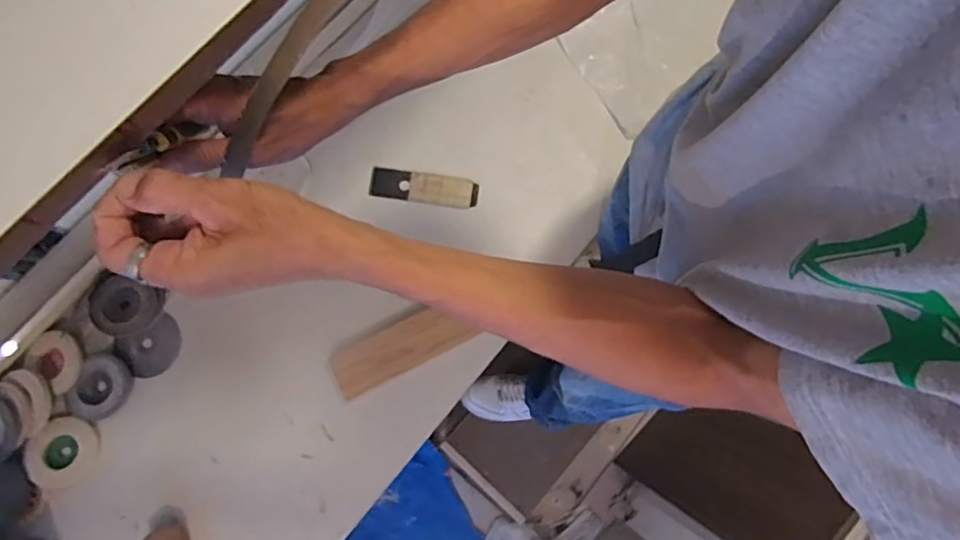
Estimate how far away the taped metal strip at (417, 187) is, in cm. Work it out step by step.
Endpoints: (370, 179), (478, 195)
True size ≈ 17.9 cm
Size in the image = √((478 − 370)² + (195 − 179)²) = 109 px
Focal length ≈ 570 px
Distance from the camera = focal length × true size / size in the image = 570 × 17.9 / 109 = 93.6 cm
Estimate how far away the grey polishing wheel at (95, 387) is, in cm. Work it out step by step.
Endpoints: (117, 357), (84, 420)
True size ≈ 10.5 cm
Size in the image = √((117 − 84)² + (420 − 357)²) = 71 px
Distance from the camera = focal length × true size / size in the image = 570 × 10.5 / 71 = 84.3 cm
